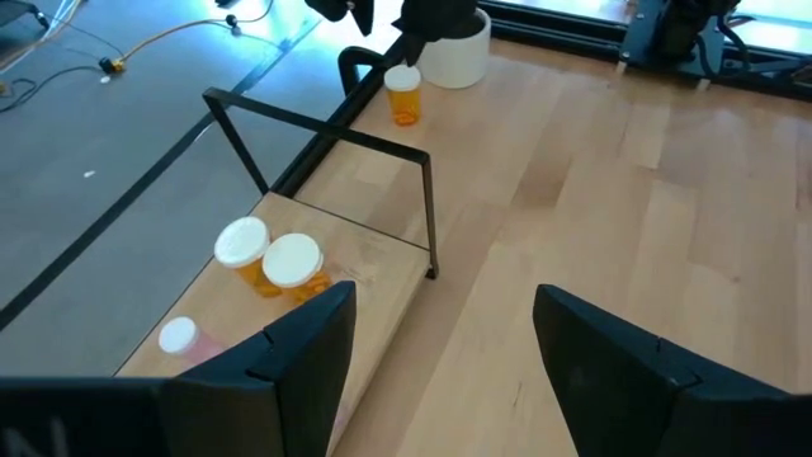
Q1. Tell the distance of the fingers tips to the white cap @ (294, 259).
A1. around 23.3 cm

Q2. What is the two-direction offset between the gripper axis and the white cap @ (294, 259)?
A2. left by 10.0 cm, down by 7.4 cm

